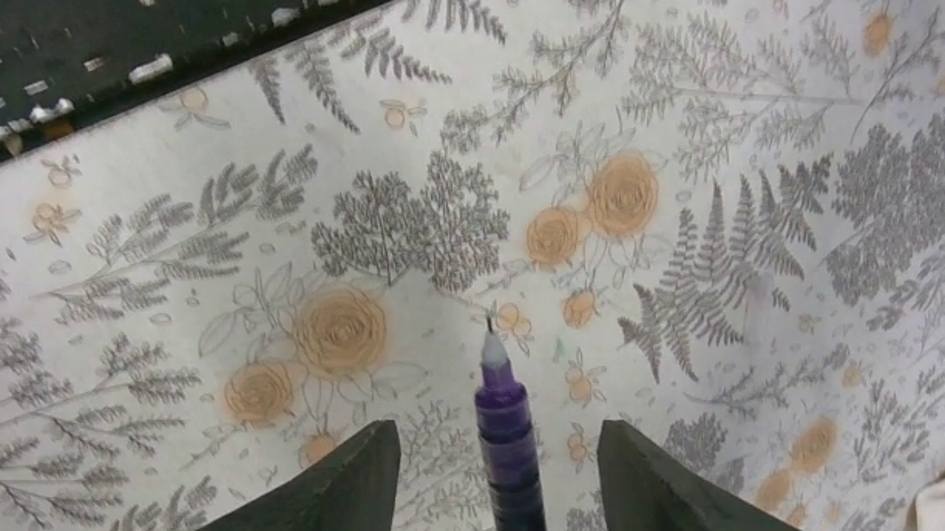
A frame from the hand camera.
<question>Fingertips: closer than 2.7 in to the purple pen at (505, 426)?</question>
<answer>Yes</answer>
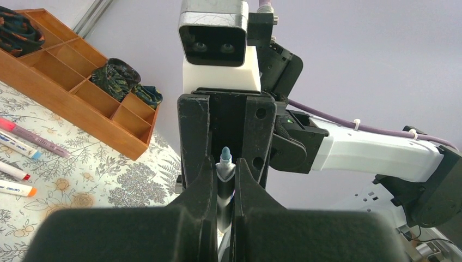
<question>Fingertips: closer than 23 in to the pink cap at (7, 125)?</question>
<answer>Yes</answer>
